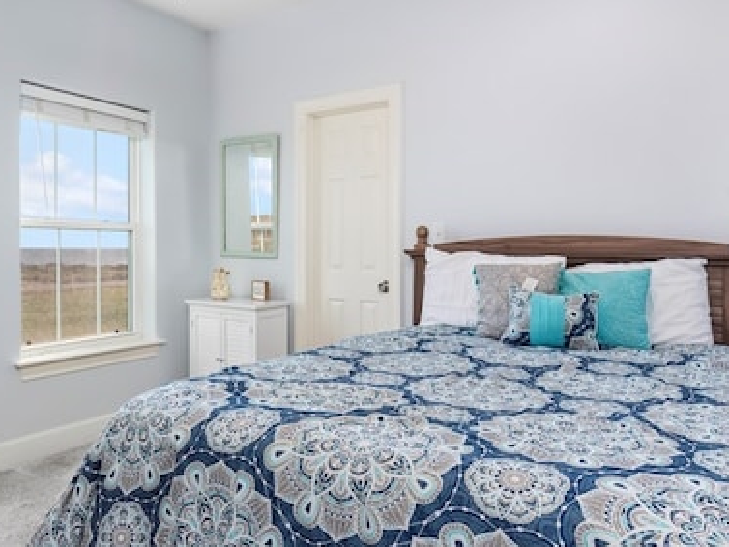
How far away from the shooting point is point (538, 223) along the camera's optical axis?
3369 millimetres

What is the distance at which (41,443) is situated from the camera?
10.9ft

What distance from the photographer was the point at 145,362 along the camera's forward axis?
157 inches

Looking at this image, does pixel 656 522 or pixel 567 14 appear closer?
pixel 656 522

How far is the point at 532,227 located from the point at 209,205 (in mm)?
2288

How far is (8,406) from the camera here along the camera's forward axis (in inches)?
125

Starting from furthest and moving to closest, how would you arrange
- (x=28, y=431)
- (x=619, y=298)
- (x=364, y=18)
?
(x=364, y=18)
(x=28, y=431)
(x=619, y=298)

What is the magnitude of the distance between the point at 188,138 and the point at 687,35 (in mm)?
2981

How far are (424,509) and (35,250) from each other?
3.06 m

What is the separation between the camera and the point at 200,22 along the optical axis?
14.1 feet

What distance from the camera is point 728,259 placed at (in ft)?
9.46

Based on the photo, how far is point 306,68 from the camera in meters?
4.10

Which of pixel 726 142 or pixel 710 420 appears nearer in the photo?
pixel 710 420

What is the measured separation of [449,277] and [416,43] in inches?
56.8

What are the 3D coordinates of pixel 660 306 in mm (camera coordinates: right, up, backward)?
(1221, -140, -2744)

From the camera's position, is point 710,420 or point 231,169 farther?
point 231,169

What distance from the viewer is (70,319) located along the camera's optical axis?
12.0 ft

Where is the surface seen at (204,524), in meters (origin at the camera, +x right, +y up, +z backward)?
(-0.37, -0.58, -1.43)

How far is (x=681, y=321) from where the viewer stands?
8.90 feet

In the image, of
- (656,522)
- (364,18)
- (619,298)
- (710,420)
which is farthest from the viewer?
(364,18)

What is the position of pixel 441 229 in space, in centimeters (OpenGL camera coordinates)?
(42, 25, -362)

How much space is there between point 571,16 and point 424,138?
949 mm

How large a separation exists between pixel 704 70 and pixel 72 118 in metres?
3.28
